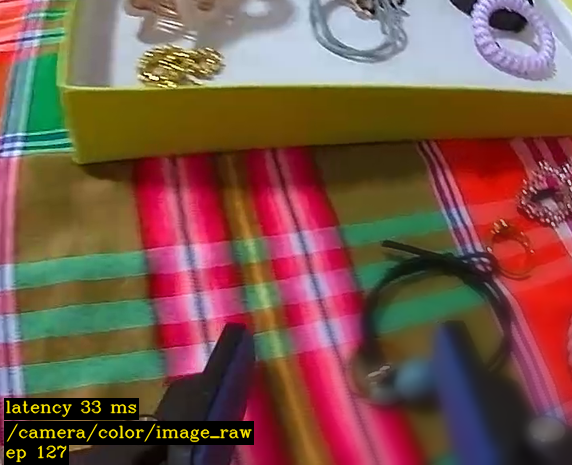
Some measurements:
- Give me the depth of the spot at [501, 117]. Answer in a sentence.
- From where the picture was taken, the spot at [501, 117] is about 184 mm away.
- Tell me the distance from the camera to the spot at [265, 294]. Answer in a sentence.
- The scene depth at the spot at [265, 294] is 149 mm.
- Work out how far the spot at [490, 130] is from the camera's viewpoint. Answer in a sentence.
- The spot at [490, 130] appears at a camera distance of 192 mm.
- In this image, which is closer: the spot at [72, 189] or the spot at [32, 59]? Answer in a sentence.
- When the spot at [72, 189] and the spot at [32, 59] are compared by distance to the camera, the closer is the spot at [72, 189].
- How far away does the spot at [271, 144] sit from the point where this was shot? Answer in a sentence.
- As far as I can tell, the spot at [271, 144] is 173 mm from the camera.
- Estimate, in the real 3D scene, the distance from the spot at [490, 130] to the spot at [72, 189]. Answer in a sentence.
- The vector from the spot at [490, 130] to the spot at [72, 189] has a length of 166 mm.
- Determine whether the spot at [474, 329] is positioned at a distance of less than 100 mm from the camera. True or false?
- False
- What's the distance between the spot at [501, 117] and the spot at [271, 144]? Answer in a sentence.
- The estimated distance from the spot at [271, 144] to the spot at [501, 117] is 95 mm.
